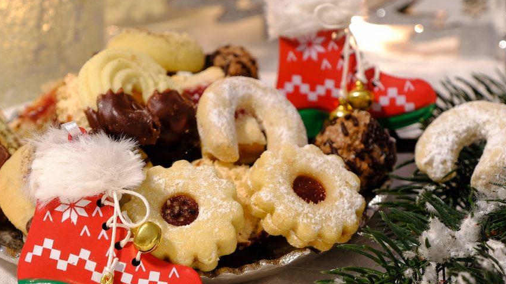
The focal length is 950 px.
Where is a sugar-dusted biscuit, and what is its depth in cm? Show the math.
Location: (163, 48)
Opposite edges: (113, 37), (203, 59)
Apparent span = sqrt((203 - 113)^2 + (59 - 37)^2) = 93 px
Actual span ≈ 4.9 cm
Distance from the camera = focal length * actual span / apparent span = 950 * 4.9 / 93 = 50.1 cm
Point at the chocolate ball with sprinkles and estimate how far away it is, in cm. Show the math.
Location: (360, 146)
Opposite edges: (331, 122), (391, 170)
Apparent span = sqrt((391 - 331)^2 + (170 - 122)^2) = 77 px
Actual span ≈ 3.7 cm
Distance from the camera = focal length * actual span / apparent span = 950 * 3.7 / 77 = 45.6 cm
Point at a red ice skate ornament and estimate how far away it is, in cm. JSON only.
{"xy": [95, 234], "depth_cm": 39.1}
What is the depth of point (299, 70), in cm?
51.1
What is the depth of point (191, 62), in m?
0.508
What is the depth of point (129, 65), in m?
0.456
